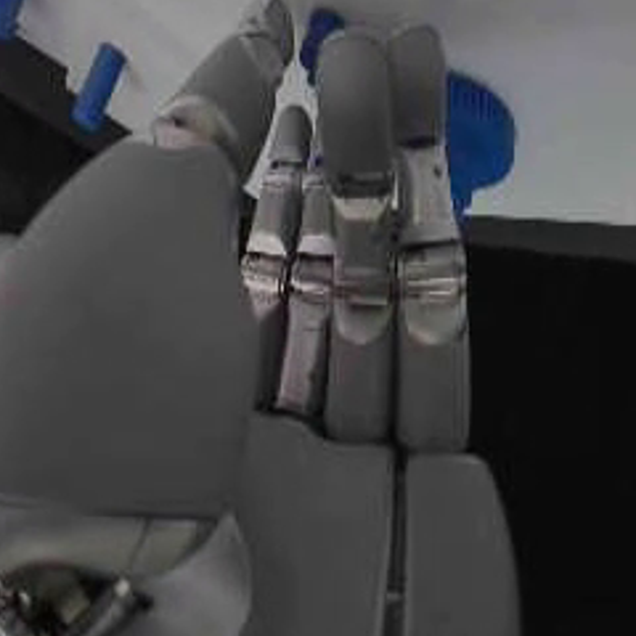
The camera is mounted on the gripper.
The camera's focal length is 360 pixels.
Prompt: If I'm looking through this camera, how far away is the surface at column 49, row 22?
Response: 14.3 centimetres

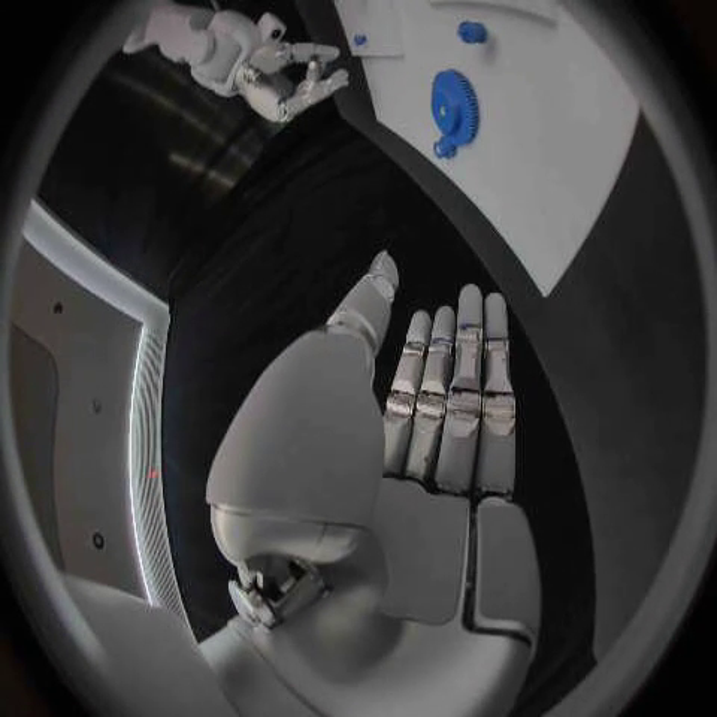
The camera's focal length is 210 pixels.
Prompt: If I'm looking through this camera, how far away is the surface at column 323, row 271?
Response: 84.5 centimetres

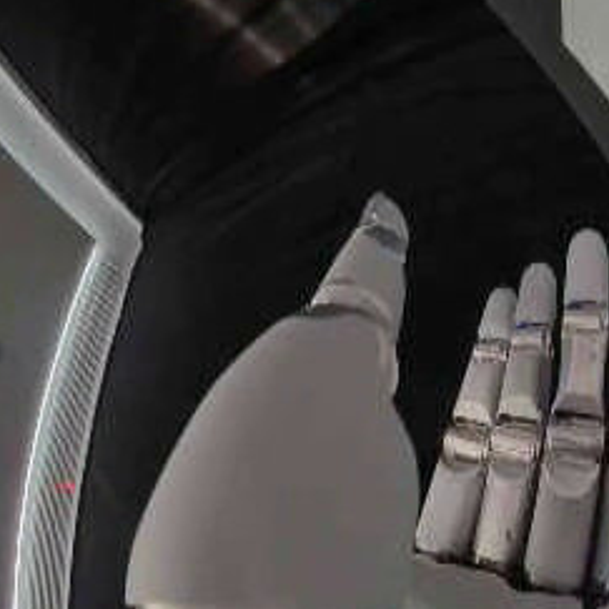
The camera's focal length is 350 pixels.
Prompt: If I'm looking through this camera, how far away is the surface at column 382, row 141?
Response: 105.6 centimetres

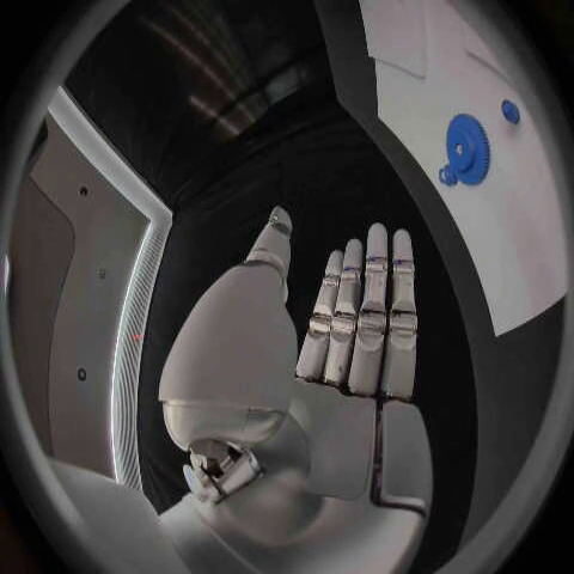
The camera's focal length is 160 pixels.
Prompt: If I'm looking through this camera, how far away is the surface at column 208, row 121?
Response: 86.0 centimetres

